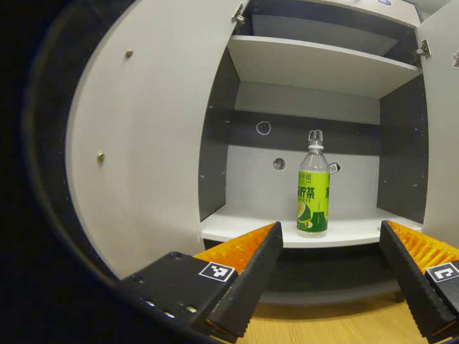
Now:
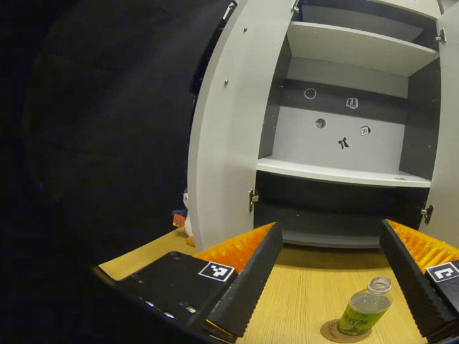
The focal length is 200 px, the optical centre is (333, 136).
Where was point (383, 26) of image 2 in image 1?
[350, 38]
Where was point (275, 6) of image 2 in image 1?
[207, 8]
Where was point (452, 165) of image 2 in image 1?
[452, 211]
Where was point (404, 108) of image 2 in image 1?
[376, 137]
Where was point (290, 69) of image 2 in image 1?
[238, 98]
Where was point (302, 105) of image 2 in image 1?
[255, 142]
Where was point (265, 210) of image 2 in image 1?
hidden
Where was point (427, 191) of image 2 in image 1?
hidden
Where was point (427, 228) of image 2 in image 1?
hidden
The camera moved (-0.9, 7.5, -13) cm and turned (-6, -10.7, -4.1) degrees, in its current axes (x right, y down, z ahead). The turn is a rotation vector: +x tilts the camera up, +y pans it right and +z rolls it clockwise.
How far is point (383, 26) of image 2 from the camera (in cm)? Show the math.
Match in image 1: (350, 38)
Lens distortion: too large to triangulate
Depth ≈ 63.0 cm
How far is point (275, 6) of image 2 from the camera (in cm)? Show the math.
Match in image 1: (207, 8)
Lens distortion: too large to triangulate
Depth ≈ 32.2 cm
